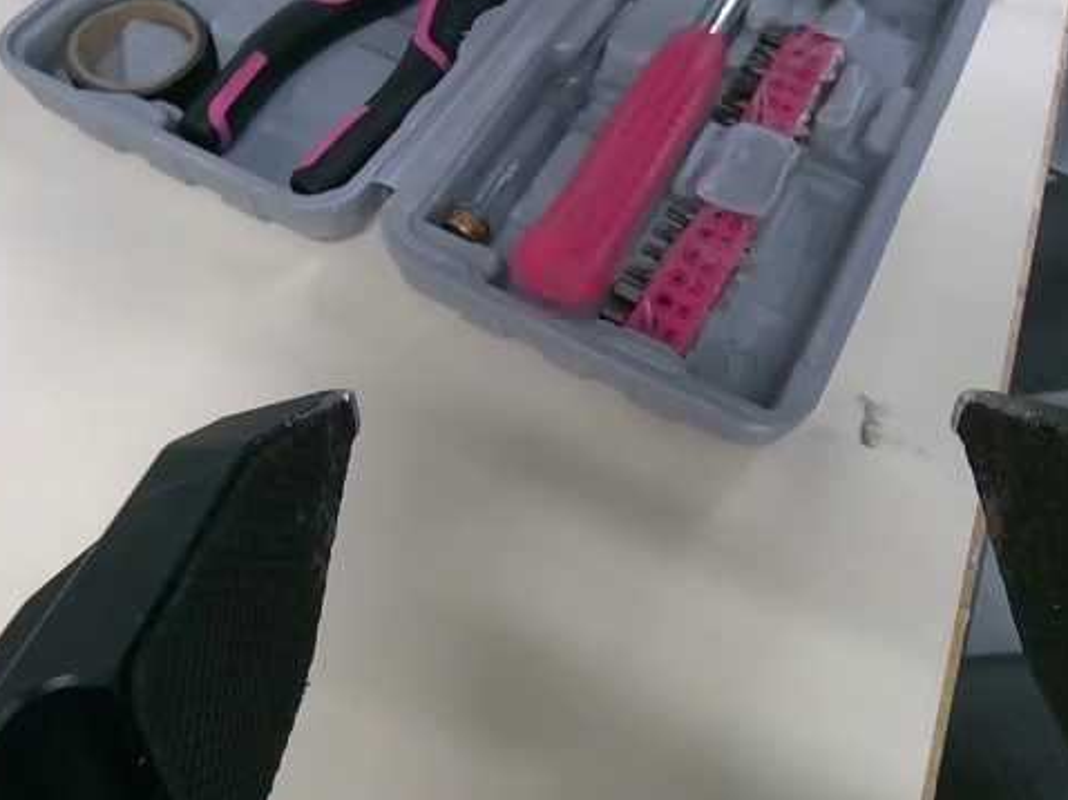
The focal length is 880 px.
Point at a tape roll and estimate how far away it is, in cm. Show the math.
Position in the image: (119, 59)
Opposite edges: (71, 31), (218, 59)
Apparent size = √((218 − 71)² + (59 − 31)²) = 150 px
Real size ≈ 4.3 cm
Distance = focal length × real size / apparent size = 880 × 4.3 / 150 = 25.2 cm
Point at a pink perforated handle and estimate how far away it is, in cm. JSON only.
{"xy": [566, 255], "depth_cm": 22.4}
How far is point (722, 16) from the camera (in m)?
0.27
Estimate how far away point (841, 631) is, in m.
0.20
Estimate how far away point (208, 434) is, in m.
0.08
